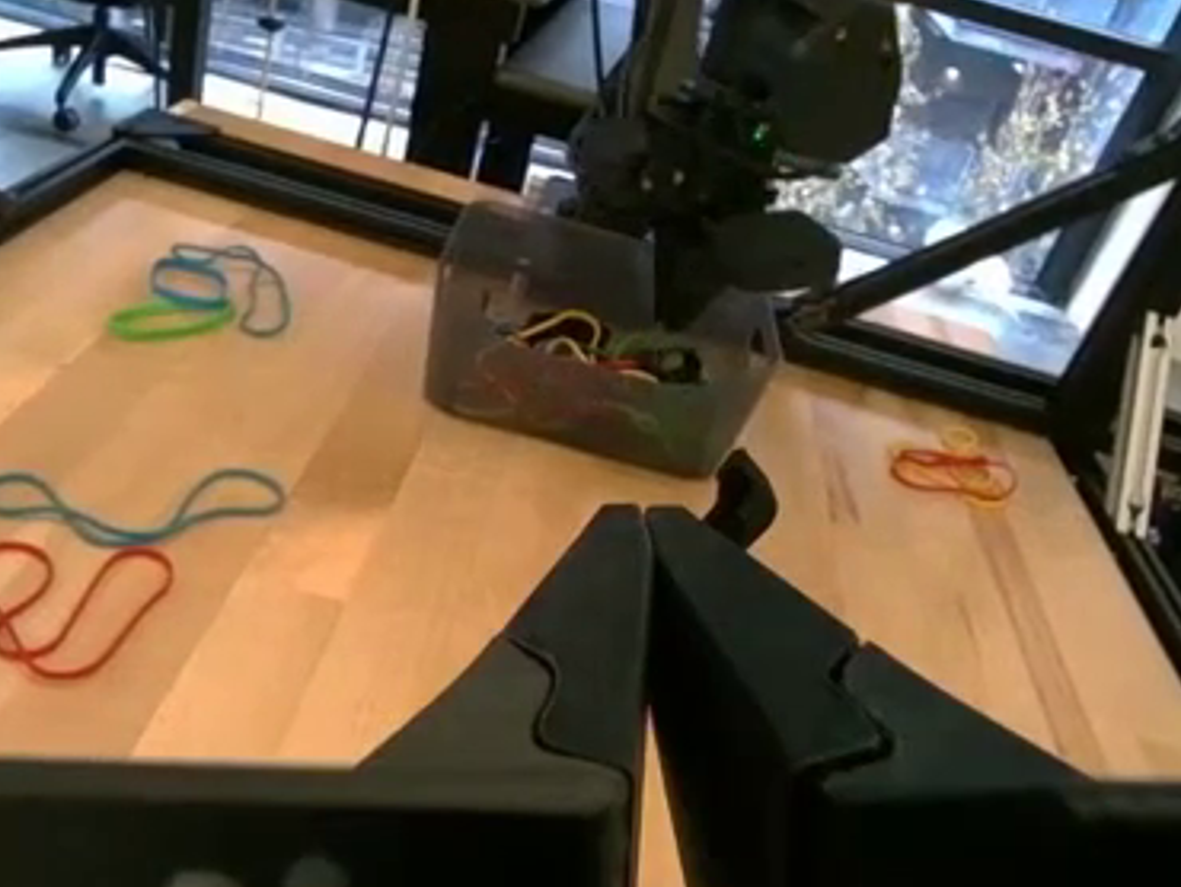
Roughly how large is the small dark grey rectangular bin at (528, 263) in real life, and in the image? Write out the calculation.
Real size ~ 18.1 cm
Edges: (434, 296), (764, 386)
Size in pixels = sqrt((764 - 434)**2 + (386 - 296)**2) = 342 px
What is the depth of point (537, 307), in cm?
68.3
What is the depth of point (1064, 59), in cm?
318.0
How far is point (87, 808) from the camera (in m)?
0.035
